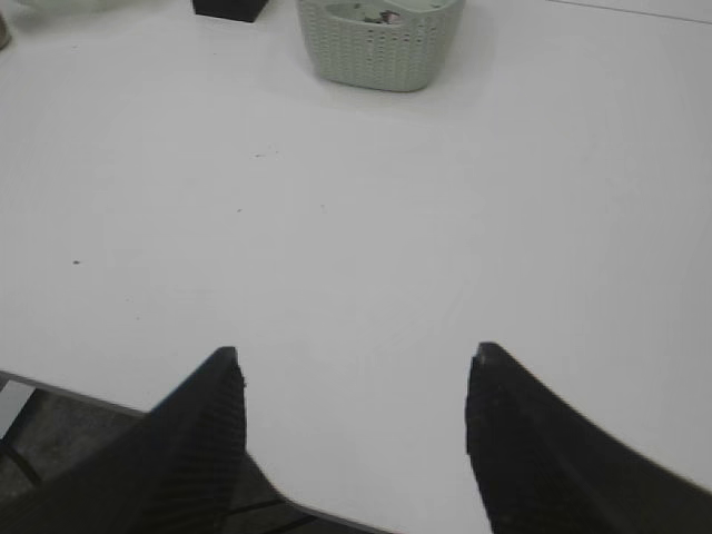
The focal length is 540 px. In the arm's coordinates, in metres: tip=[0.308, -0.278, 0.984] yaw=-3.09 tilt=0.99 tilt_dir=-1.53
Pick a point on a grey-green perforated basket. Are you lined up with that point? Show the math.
Grey-green perforated basket: at (386, 45)
Spot straight below the gripper: (343, 502)
Error right in the image: about 0.040 m
Error up in the image: about 0.362 m
Image right, in the arm's axes = (cos(yaw), sin(yaw)) = (cos(-3.09), sin(-3.09)) = (-0.999, -0.052)
Image up, in the arm's axes = (-sin(yaw), cos(yaw)) = (0.052, -0.999)
Move = error right * image right + error up * image up = 0.040 * (-0.999, -0.052) + 0.362 * (0.052, -0.999) = (-0.021, -0.364) m
New position = tip + move = (0.308, -0.278) + (-0.021, -0.364) = (0.287, -0.642) m
Distance to move = sqrt((-0.021)^2 + (-0.364)^2) = 0.365 m
Lined up (within 0.02 m)? 0.365 >= 0.02, so no
